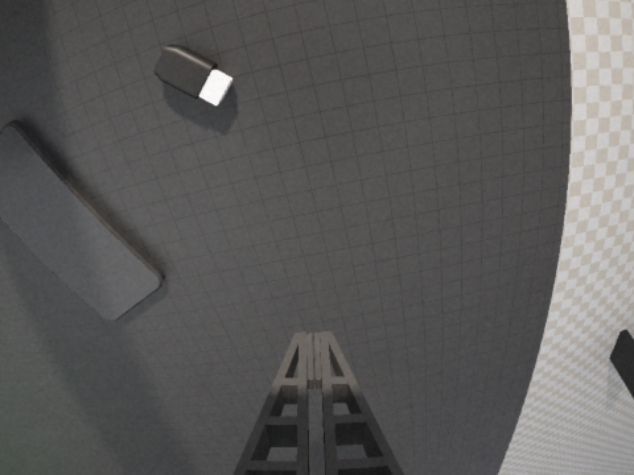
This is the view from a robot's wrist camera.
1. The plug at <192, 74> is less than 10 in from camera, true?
yes
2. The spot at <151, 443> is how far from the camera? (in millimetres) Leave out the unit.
378
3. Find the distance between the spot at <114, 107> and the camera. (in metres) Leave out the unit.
0.190
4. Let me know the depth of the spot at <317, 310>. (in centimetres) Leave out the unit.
26.7
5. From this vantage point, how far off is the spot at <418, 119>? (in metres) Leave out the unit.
0.198
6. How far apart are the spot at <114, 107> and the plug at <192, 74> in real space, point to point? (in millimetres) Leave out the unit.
56
